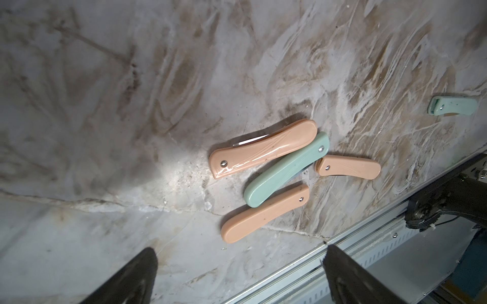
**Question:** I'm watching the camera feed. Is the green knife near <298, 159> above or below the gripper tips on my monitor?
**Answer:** The green knife near <298, 159> appears above the gripper tips in the photo.

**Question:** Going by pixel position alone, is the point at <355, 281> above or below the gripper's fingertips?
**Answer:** In the image, the point at <355, 281> is below the gripper's fingertips.

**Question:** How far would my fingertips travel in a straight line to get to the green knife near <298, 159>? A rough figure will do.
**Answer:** Close to 96 millimetres.

